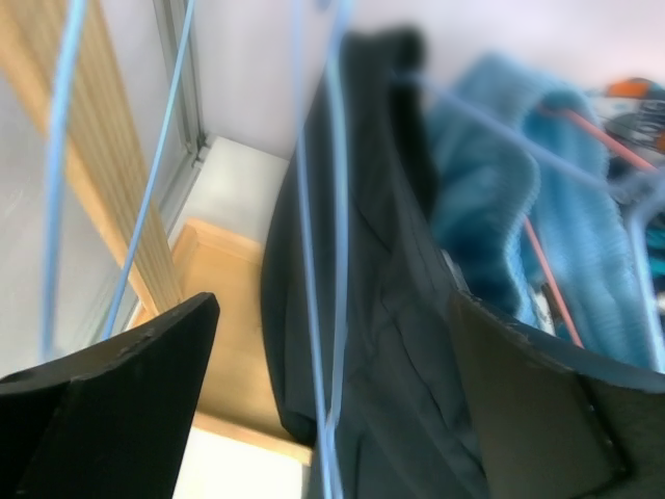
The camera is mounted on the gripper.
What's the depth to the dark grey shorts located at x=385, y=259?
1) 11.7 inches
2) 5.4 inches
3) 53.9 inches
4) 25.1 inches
1)
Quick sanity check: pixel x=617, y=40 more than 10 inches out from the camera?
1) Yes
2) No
1)
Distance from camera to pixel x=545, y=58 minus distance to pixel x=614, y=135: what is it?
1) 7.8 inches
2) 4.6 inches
2)
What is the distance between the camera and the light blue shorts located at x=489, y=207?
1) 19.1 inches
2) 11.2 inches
2)
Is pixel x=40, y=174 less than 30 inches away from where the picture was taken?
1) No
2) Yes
2)
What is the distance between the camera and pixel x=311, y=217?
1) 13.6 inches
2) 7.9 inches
1)
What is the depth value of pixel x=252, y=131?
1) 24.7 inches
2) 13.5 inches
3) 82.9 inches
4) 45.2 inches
1)
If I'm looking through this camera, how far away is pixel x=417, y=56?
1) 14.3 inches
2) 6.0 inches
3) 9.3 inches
3)
